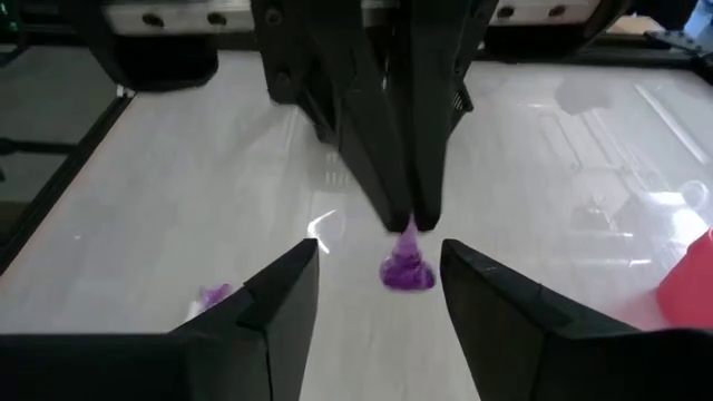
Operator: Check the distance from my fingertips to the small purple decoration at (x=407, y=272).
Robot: 1.3 cm
